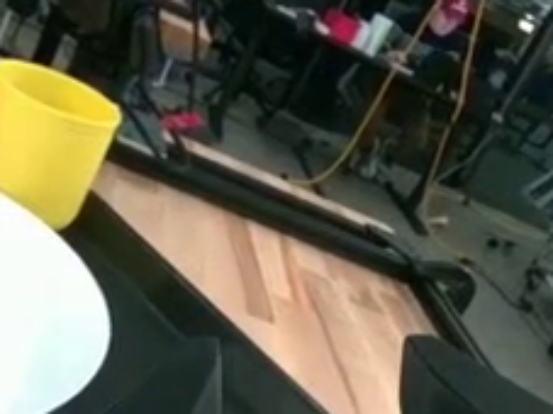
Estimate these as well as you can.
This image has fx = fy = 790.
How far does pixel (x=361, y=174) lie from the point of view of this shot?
500.3 cm
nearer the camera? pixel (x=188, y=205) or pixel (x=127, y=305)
Pixel (x=127, y=305)
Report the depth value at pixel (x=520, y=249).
512.6 cm
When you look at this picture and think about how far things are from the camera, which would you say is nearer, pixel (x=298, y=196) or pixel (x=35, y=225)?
Pixel (x=35, y=225)
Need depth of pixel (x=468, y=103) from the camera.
500.4 cm
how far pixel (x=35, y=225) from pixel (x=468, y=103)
477.0 cm
